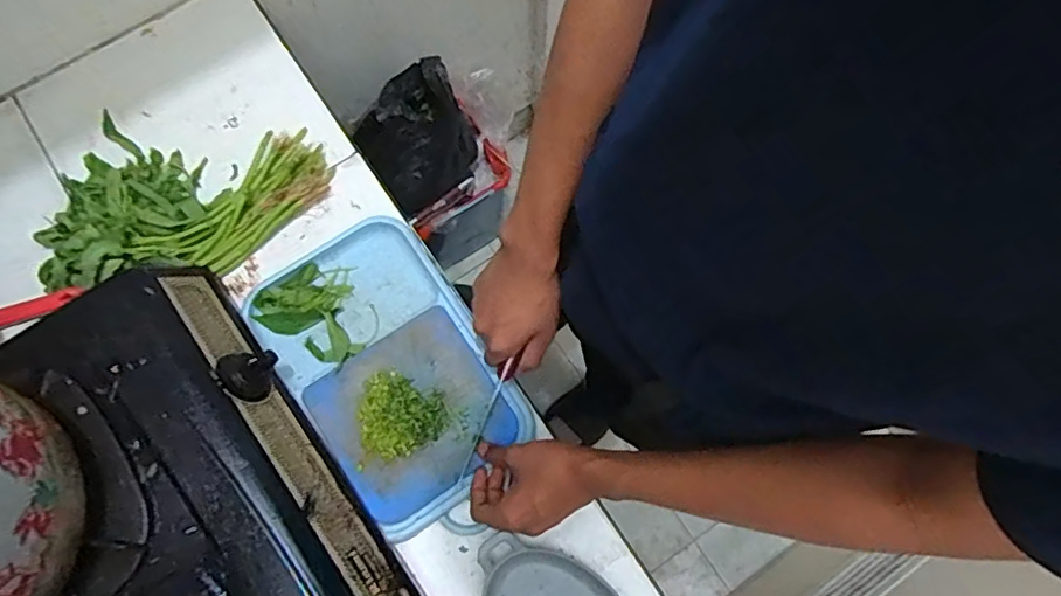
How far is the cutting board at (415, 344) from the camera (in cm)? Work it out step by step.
Opposite edges: (310, 253), (467, 497)
True size ≈ 29.8 cm
Size in pixels = √((467 − 310)² + (497 − 253)²) = 290 px
Focal length ≈ 650 px
Distance = focal length × true size / size in pixels = 650 × 29.8 / 290 = 66.8 cm
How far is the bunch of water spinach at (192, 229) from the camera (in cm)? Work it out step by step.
Opposite edges: (52, 217), (330, 189)
True size ≈ 29.6 cm
Size in pixels = √((330 − 52)² + (217 − 189)²) = 279 px
Distance = focal length × true size / size in pixels = 650 × 29.6 / 279 = 69.0 cm
